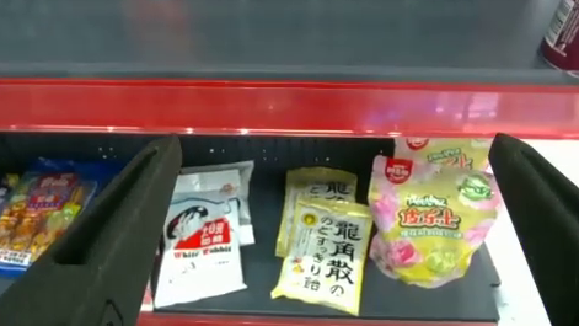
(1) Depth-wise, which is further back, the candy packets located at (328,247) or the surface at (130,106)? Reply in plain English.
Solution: Given the candy packets located at (328,247) and the surface at (130,106), the farther one from the lens is the candy packets located at (328,247).
